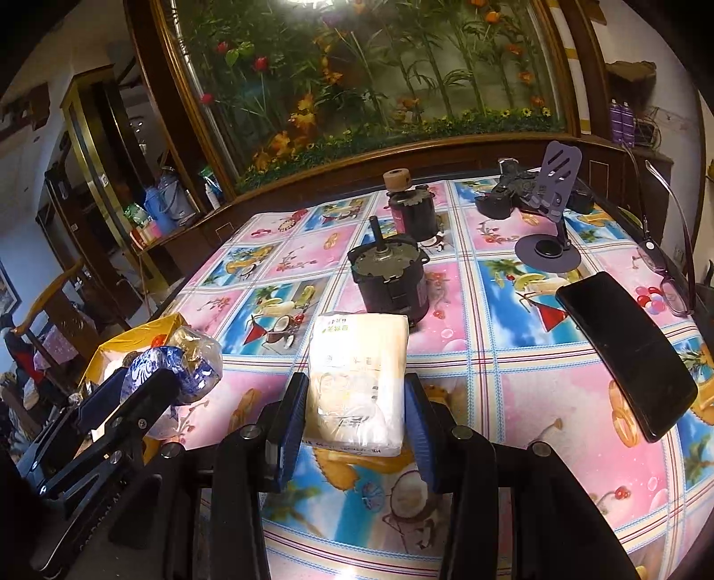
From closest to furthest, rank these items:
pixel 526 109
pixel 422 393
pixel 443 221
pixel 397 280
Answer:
pixel 422 393 < pixel 397 280 < pixel 443 221 < pixel 526 109

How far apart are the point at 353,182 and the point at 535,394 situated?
4.022 ft

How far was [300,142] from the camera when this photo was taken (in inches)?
45.31

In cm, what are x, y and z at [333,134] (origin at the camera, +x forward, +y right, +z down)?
(112.9, -9.4, -84.2)

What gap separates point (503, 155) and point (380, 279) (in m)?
1.15

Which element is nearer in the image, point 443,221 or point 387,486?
point 387,486

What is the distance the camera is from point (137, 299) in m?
2.62

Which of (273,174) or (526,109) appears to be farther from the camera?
(273,174)

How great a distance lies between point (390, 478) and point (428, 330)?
126 mm

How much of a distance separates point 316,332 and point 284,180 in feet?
4.36

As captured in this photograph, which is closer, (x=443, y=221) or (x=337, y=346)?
(x=337, y=346)

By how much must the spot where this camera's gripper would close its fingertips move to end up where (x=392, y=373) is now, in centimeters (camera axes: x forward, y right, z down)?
(-1.4, 1.6, -0.8)

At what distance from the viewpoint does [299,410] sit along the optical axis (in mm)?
99

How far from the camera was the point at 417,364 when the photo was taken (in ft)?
0.67

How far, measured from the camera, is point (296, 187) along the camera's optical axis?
4.128 ft

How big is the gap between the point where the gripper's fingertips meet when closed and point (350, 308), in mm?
156

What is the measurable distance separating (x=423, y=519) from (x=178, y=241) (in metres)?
1.83

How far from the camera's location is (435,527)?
0.367 ft

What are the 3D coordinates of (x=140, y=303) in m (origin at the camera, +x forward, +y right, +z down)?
(2.695, -2.665, -0.067)

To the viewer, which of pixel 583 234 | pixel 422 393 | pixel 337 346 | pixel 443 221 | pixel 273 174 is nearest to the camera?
pixel 422 393

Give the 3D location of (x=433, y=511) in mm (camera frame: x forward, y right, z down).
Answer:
(120, 46, 116)

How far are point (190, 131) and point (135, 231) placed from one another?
2.926 feet

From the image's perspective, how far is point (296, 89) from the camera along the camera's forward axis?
972mm

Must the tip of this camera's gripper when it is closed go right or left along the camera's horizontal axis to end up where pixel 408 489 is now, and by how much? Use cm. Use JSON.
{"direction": "right", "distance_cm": 3.2}

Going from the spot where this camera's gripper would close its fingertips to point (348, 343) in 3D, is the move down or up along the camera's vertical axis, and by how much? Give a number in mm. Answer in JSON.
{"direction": "up", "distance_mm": 21}

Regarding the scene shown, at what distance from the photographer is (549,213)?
0.21 m

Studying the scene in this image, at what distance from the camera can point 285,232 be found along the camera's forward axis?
0.54 m
